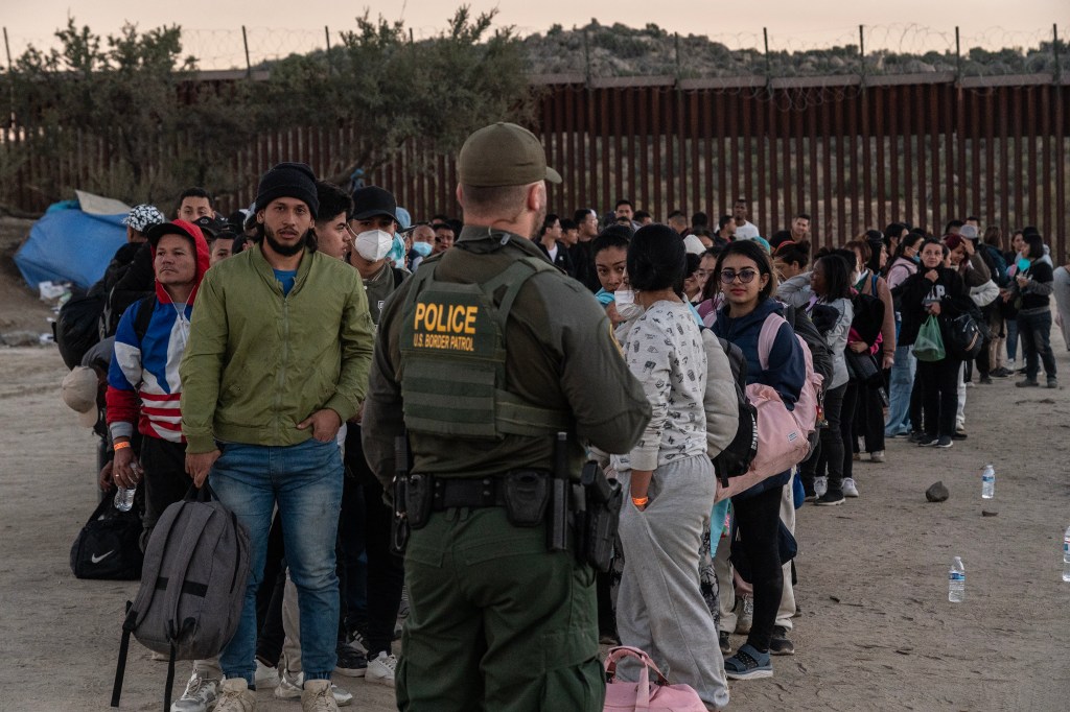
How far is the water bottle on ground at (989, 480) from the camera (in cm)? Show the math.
Opposite edges: (988, 464), (988, 500)
Physical size ≈ 25.8 cm
Size in the image = 500 − 464 = 36 px
Focal length ≈ 1310 px
Distance from the camera = focal length × physical size / size in the image = 1310 × 25.8 / 36 = 938.8 cm
